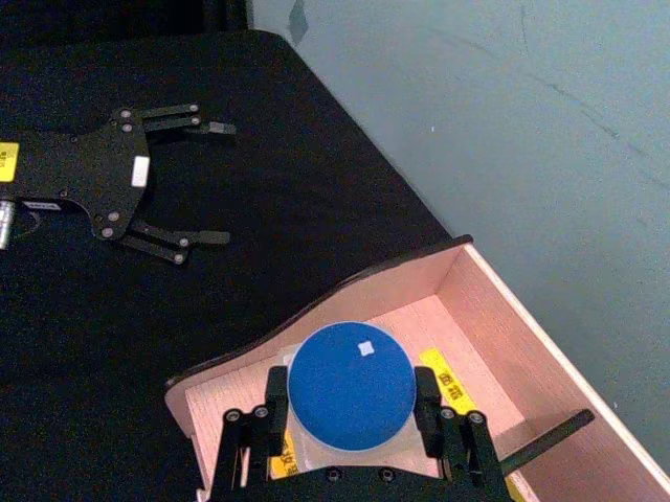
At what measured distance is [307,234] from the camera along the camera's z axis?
417 mm

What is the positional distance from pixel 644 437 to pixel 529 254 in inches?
6.34

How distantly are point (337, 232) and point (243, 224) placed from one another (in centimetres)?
9.6

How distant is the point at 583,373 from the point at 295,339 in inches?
10.22

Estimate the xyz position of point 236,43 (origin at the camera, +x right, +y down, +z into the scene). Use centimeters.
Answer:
(-15.2, -33.0, 64.9)

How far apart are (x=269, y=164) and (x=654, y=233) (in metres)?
0.365

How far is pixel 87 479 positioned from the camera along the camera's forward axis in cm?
26.2

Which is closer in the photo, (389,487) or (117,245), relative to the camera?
(389,487)

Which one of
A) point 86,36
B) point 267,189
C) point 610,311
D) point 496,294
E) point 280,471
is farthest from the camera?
point 86,36

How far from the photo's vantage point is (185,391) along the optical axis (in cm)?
22.3

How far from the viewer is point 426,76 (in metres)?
0.410

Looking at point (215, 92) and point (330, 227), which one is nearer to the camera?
point (330, 227)

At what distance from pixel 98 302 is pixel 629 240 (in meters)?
0.405

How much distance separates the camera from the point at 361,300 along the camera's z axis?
0.787 ft

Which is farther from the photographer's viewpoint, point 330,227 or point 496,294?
point 330,227

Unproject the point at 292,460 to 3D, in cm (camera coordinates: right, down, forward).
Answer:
(-2.0, 10.7, 20.8)

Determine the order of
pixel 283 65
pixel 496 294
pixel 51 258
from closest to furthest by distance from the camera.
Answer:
pixel 496 294 < pixel 51 258 < pixel 283 65

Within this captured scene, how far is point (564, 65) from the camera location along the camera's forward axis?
283 millimetres

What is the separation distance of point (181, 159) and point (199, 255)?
0.471ft

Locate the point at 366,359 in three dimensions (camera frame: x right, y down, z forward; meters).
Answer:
(0.013, 0.040, 0.154)

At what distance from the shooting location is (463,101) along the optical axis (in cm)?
37.7

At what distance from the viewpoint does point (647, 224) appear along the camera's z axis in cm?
26.5

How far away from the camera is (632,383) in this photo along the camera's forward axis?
0.306m
